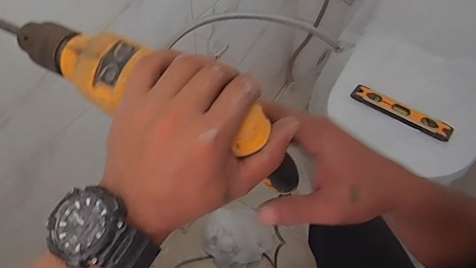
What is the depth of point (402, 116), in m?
0.78
